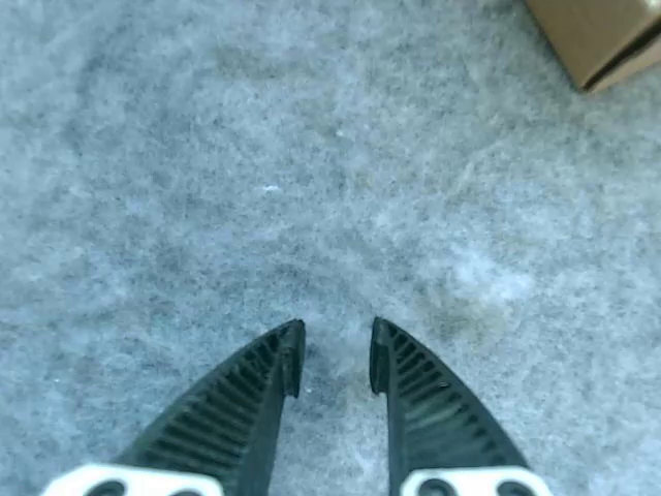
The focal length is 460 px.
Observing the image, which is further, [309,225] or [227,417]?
[309,225]

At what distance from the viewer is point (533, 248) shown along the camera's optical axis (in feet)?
0.468

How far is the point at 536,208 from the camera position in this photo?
144 millimetres

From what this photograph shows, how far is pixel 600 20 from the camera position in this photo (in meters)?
0.123

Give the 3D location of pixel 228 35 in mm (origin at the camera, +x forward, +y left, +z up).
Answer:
(151, 37, 69)

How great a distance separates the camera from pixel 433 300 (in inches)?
5.52

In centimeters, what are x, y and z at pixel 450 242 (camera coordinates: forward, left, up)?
(14.3, -3.3, 0.2)

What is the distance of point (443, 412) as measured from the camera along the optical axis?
0.302 feet

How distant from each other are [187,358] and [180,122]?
2.86 inches

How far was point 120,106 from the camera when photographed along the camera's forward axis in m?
0.147

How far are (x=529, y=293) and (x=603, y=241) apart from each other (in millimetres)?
28

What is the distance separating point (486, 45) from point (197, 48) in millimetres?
93

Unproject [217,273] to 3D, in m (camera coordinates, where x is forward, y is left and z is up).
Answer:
(0.141, 0.038, -0.007)

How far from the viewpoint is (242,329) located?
0.138 m

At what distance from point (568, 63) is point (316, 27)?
8.0cm

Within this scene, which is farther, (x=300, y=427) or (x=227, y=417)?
(x=300, y=427)

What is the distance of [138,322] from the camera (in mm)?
138

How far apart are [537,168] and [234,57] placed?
0.335 feet

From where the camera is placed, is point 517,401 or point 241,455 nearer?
point 241,455

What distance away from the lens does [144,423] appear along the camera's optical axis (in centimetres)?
13.5
